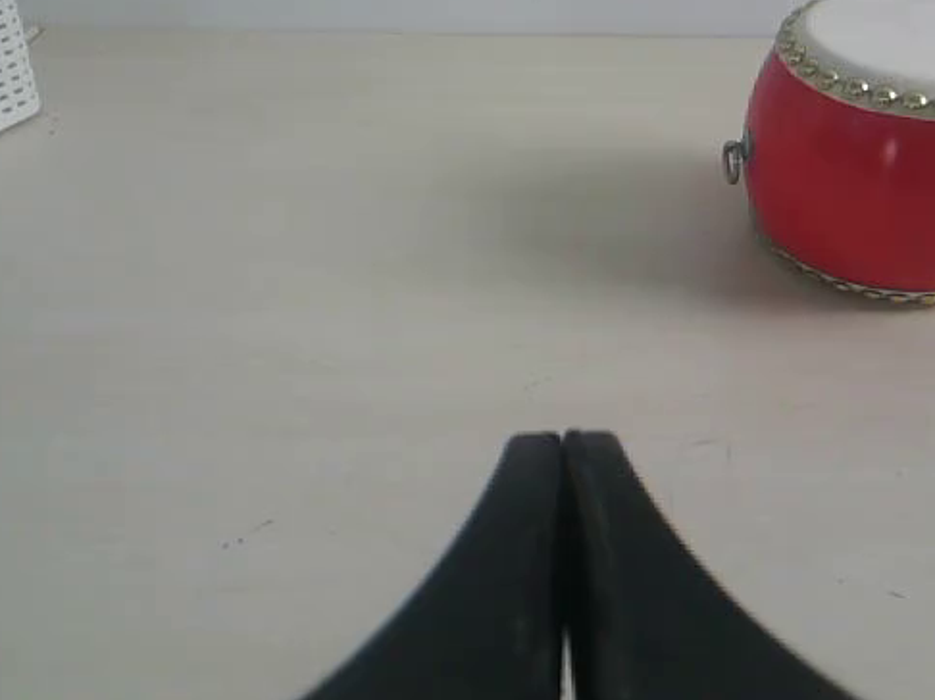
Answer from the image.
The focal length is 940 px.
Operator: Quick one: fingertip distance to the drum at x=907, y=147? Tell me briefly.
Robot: The distance from the fingertips to the drum at x=907, y=147 is 11.5 inches.
